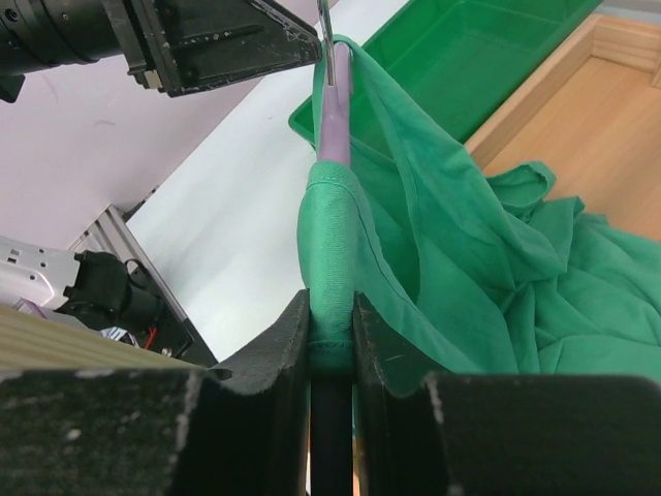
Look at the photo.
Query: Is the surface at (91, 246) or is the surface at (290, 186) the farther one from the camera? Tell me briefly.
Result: The surface at (91, 246) is further away.
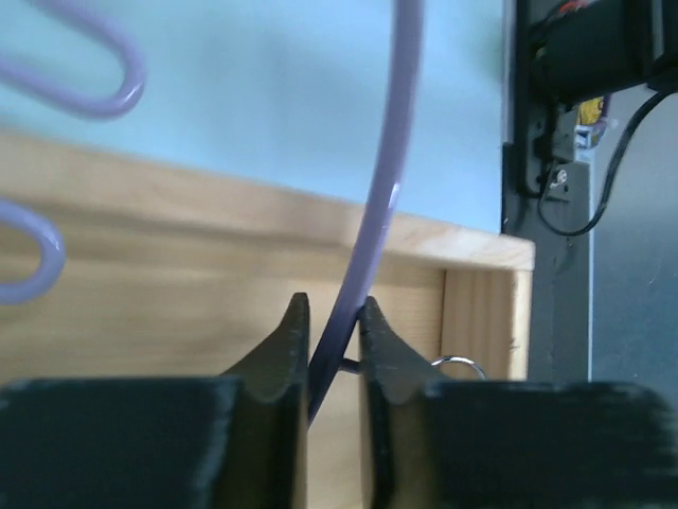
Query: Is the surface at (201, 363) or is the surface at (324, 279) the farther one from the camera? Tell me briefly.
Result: The surface at (324, 279) is further away.
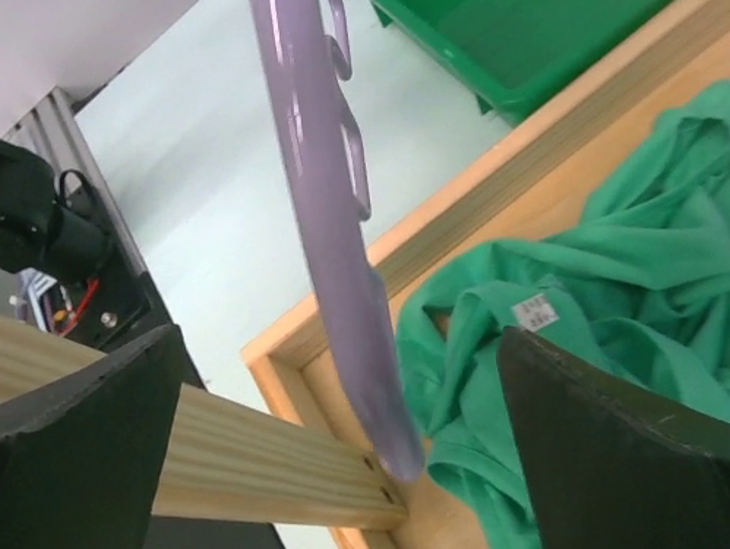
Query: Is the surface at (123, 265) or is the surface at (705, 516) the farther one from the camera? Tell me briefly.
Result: The surface at (123, 265) is further away.
